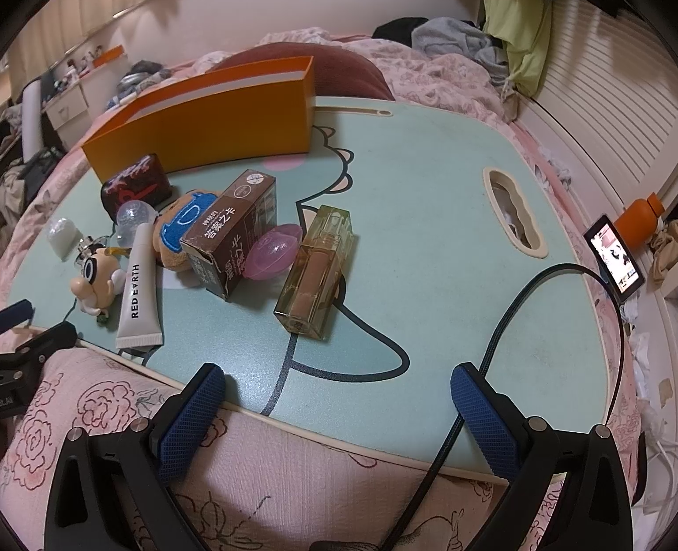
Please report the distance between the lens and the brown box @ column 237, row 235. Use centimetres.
11.6 centimeters
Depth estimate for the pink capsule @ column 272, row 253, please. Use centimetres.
12.1 centimeters
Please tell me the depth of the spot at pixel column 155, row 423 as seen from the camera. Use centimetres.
6.0 centimeters
